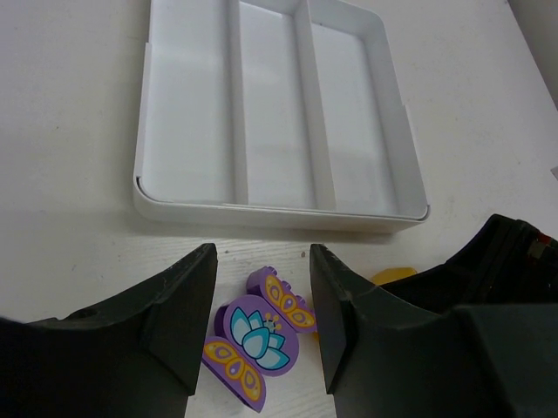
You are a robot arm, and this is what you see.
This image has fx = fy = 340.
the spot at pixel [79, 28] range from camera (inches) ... 11.5
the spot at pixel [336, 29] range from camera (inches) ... 16.5
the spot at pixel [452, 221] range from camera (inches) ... 15.8
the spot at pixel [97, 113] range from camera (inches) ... 10.8
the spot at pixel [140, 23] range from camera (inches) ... 12.4
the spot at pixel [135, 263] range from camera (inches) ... 9.9
